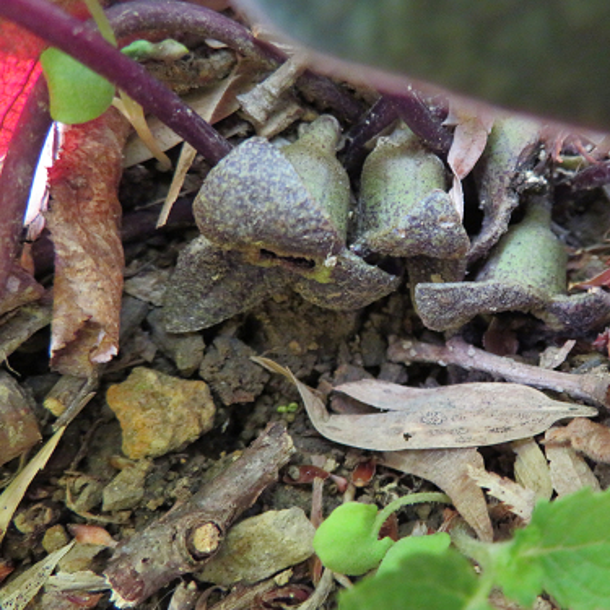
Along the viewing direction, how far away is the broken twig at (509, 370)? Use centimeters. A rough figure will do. 11
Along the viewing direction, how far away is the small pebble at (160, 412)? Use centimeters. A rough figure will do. 11
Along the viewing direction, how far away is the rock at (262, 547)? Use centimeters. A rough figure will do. 10
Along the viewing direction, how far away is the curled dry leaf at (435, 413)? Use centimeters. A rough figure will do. 11
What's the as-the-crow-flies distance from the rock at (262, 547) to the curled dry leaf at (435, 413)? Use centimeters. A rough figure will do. 3
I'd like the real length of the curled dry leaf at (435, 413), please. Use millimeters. 45
